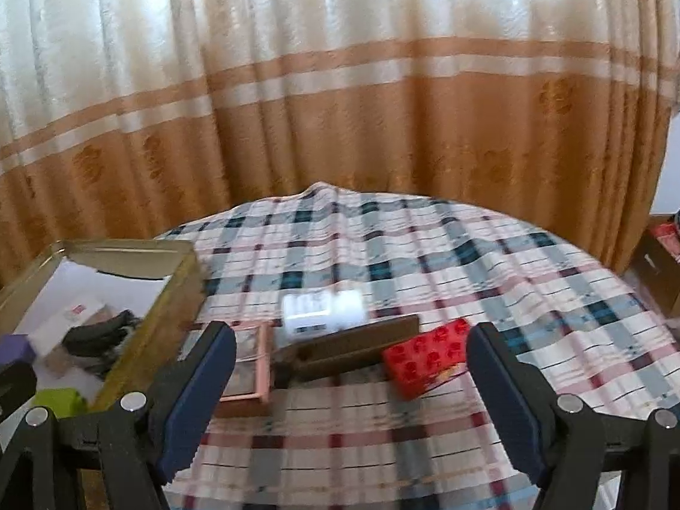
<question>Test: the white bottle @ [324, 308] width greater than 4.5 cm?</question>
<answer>no</answer>
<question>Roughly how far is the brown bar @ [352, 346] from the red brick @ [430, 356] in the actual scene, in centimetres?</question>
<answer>I'd say 5.2 cm.</answer>
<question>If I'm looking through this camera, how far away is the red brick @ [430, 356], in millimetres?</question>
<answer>That's 208 mm.</answer>
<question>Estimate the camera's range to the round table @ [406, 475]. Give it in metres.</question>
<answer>0.160 m or so.</answer>
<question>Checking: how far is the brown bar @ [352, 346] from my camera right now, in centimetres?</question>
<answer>23.0 cm or so.</answer>
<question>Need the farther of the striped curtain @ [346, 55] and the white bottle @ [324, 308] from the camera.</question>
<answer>The striped curtain.</answer>
